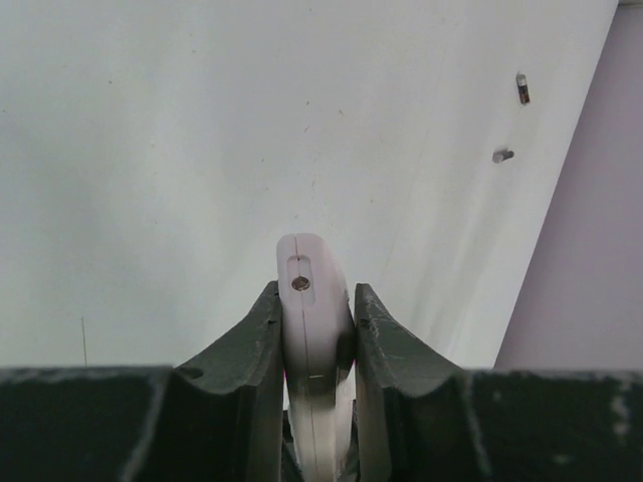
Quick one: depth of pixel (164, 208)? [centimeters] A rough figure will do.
24 centimeters
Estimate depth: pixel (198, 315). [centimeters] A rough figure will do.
28 centimeters
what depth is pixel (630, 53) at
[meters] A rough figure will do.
0.73 meters
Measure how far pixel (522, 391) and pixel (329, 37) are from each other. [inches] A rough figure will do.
12 inches
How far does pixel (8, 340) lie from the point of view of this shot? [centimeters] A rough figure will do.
21 centimeters
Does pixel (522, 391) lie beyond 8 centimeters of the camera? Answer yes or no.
No
